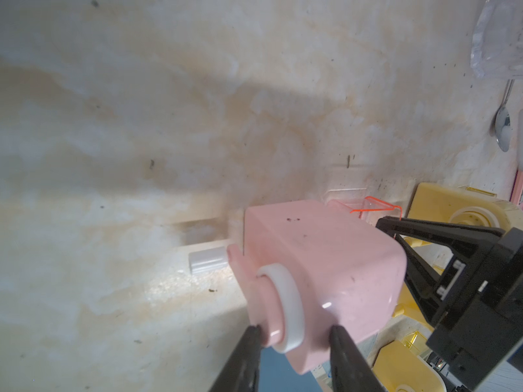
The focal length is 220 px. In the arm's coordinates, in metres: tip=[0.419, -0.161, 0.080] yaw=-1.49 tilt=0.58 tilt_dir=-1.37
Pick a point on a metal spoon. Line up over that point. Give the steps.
Metal spoon: pixel (502, 119)
Where the gripper would land: (285, 327)
Gap right in the picture ≈ 0.364 m
Gap up in the picture ≈ 0.064 m
Picture right, in the arm's axes = (cos(yaw), sin(yaw)) = (cos(-1.49), sin(-1.49)) = (0.081, -0.997)
Picture up, in the arm's axes = (-sin(yaw), cos(yaw)) = (0.997, 0.081)
Move = gap right · picture right + gap up · picture up = 0.364 · (0.081, -0.997) + 0.064 · (0.997, 0.081) = (0.093, -0.358) m
New position = tip + move = (0.419, -0.161) + (0.093, -0.358) = (0.512, -0.519) m
Length of the move = √(0.093² + (-0.358)²) = 0.370 m
Lined up before the move (within 0.02 m)? 0.370 ≥ 0.02, so no
